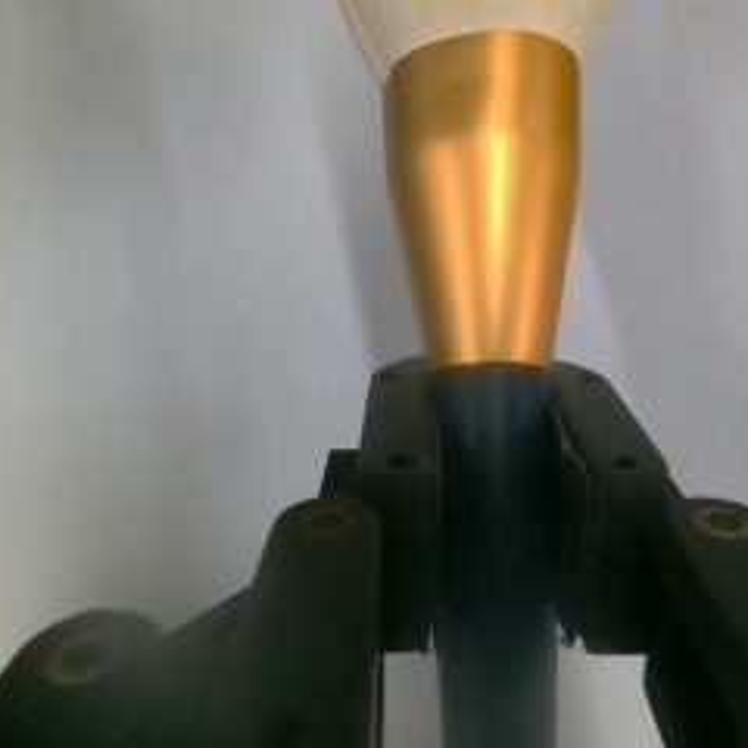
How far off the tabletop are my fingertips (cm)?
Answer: 4.7 cm
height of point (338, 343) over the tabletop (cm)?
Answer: 0.0 cm
